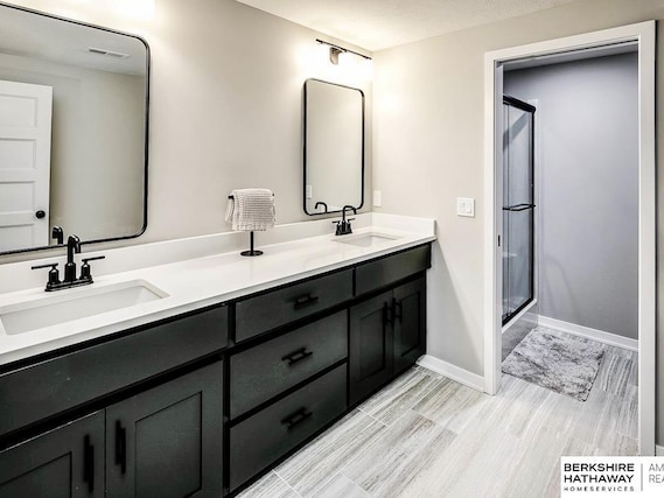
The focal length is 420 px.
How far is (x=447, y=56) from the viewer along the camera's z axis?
2.58 meters

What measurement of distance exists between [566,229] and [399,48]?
2.03 meters

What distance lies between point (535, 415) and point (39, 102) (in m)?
2.76

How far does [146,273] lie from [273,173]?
932 millimetres

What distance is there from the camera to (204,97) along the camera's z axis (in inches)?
82.7

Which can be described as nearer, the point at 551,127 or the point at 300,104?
the point at 300,104

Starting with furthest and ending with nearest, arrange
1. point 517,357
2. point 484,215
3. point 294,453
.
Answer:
point 517,357 → point 484,215 → point 294,453

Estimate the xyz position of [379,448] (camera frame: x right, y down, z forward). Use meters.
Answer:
(0.23, 0.97, 2.04)

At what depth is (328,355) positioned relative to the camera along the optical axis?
2.07 m

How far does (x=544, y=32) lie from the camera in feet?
7.20

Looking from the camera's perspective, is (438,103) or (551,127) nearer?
(438,103)

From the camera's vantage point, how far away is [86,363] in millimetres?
1231

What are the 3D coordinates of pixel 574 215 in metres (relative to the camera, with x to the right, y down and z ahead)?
(2.01, -0.28, 3.42)

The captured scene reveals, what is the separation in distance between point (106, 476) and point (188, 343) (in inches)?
17.6

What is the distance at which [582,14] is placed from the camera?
2.06 metres

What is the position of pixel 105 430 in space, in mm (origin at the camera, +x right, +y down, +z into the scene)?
(-683, 550, 1300)

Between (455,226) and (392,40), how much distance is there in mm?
1278

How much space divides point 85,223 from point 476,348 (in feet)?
7.31

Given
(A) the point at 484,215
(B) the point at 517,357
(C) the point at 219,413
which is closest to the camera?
(C) the point at 219,413

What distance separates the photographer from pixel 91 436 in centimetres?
127

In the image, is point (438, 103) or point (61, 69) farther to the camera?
point (438, 103)

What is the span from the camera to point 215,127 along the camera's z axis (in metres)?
2.16

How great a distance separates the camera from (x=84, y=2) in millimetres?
1718
